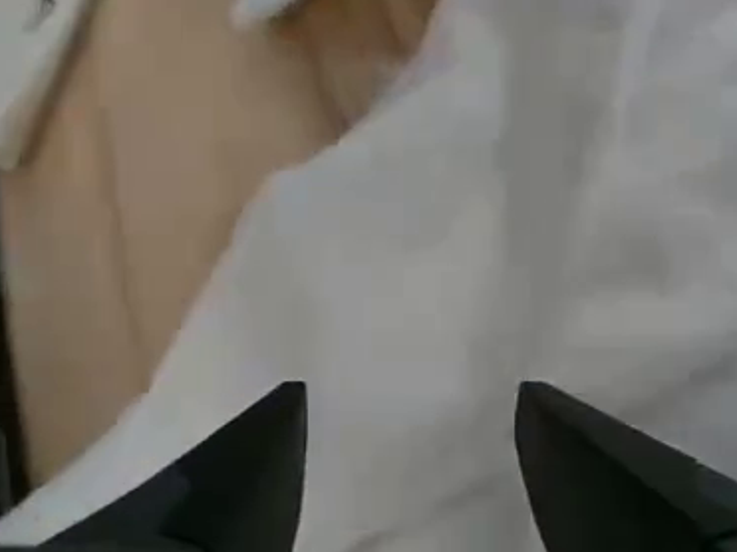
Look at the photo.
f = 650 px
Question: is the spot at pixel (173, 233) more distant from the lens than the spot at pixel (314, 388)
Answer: yes

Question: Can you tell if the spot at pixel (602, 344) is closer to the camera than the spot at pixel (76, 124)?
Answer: yes

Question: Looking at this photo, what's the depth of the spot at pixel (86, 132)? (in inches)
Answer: 10.6 inches

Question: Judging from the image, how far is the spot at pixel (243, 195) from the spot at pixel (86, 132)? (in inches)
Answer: 4.0 inches

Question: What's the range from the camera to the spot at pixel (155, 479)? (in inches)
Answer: 2.7 inches

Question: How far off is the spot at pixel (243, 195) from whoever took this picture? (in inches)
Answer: 8.3 inches

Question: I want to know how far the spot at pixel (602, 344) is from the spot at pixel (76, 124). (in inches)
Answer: 9.3 inches

